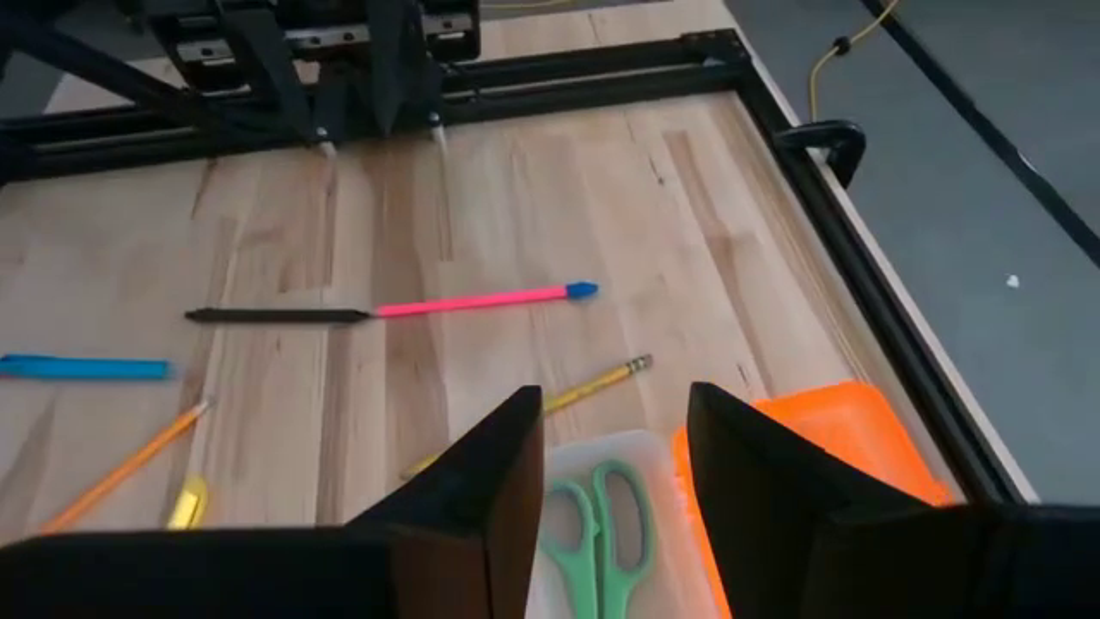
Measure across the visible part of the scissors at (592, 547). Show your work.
Actual size ≈ 6.1 cm
Edge pixels: (556, 562), (652, 525)
Size in pixels = √((652 − 556)² + (562 − 525)²) = 103 px
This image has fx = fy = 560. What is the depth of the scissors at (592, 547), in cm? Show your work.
Depth = focal length × actual size / size in pixels = 560 × 6.1 / 103 = 33.2 cm
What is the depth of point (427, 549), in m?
0.04
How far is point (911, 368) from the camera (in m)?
0.38
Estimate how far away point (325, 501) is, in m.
0.35
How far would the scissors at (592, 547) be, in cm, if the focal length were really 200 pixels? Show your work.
Depth = focal length × actual size / size in pixels = 200 × 6.1 / 103 = 11.8 cm
